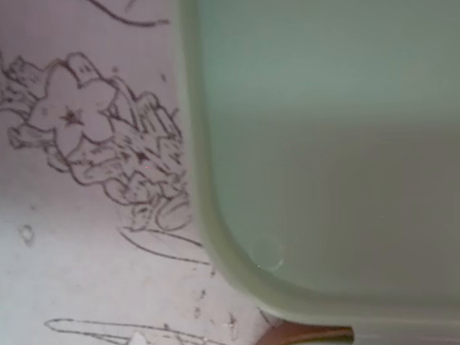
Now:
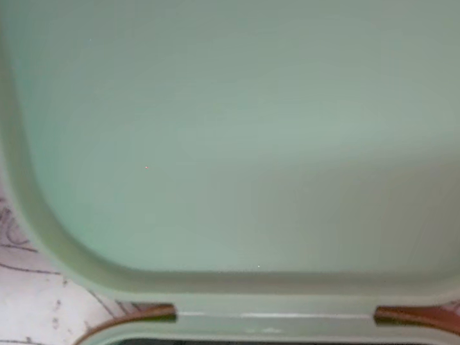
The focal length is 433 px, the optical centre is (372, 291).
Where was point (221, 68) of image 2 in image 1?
[413, 78]
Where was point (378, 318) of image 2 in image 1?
out of view
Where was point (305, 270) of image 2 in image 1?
out of view
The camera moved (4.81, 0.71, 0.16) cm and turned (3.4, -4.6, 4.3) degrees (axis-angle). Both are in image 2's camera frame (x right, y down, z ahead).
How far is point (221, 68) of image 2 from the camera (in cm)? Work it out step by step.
Same point in image 1: (413, 78)
Lens distortion: small, but non-square pixels can throw off triangulation
Depth by eye ≈ 9.7 cm
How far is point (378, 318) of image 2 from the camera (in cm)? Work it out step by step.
Same point in image 1: out of view, so can't triangulate
Depth by eye ≈ 9.5 cm
